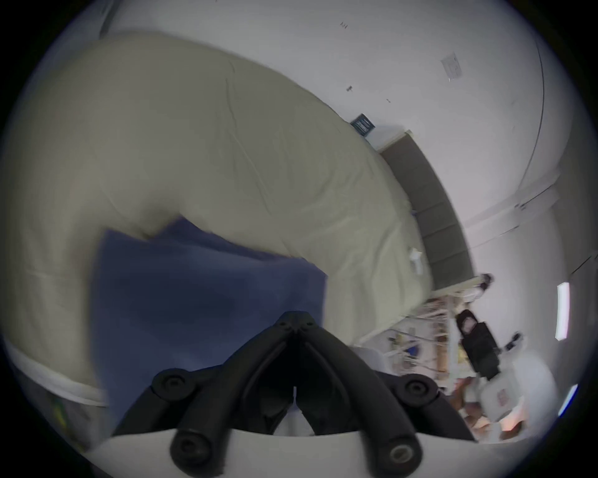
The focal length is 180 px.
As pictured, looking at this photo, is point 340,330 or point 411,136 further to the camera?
point 411,136

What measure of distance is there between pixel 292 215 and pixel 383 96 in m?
1.239

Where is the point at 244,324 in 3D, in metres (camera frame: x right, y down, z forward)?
(-0.052, 0.080, 0.150)

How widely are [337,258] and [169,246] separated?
10.12 inches

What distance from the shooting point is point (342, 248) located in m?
0.332

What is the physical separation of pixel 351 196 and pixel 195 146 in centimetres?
38.2

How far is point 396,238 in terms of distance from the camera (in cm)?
61.2

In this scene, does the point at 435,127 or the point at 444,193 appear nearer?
the point at 444,193

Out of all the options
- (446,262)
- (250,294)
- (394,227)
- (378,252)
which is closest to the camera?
(250,294)

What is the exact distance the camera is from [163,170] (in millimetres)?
153

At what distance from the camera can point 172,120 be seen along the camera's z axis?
0.574ft

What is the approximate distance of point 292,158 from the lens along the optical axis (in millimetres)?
331

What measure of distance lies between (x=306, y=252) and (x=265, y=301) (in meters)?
0.108

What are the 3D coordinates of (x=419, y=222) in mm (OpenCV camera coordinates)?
(745, -105, 932)

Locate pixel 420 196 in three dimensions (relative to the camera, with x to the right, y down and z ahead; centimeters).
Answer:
(78.2, -28.2, 94.4)

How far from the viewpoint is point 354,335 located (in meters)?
0.274

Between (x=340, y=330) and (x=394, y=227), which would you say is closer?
(x=340, y=330)

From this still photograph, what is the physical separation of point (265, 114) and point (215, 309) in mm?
401

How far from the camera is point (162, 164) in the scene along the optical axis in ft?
0.500

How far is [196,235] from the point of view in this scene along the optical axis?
0.157 metres

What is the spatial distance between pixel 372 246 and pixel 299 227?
0.256 meters

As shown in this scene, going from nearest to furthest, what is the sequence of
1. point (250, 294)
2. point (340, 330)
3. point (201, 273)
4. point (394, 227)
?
point (201, 273)
point (250, 294)
point (340, 330)
point (394, 227)

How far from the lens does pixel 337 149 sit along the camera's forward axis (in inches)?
21.01
